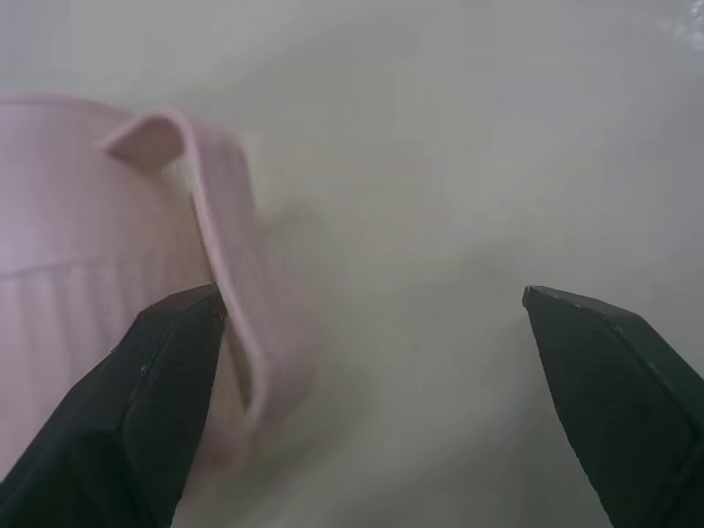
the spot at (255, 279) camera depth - 0.095 m
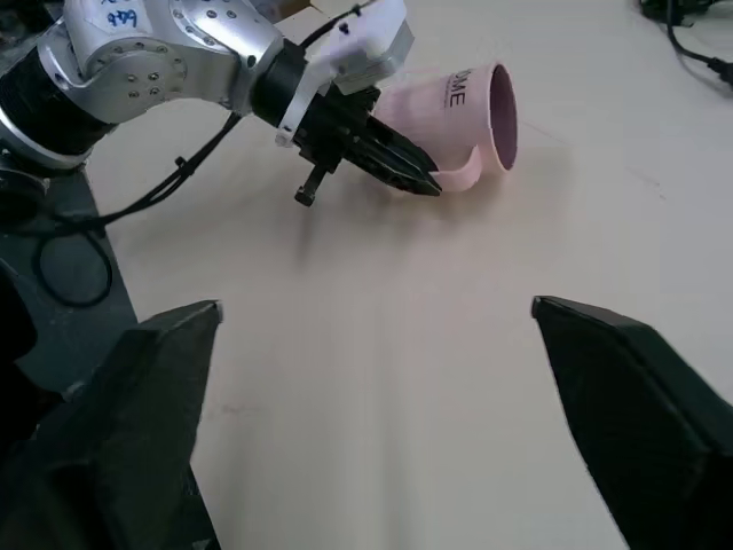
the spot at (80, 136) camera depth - 0.293 m
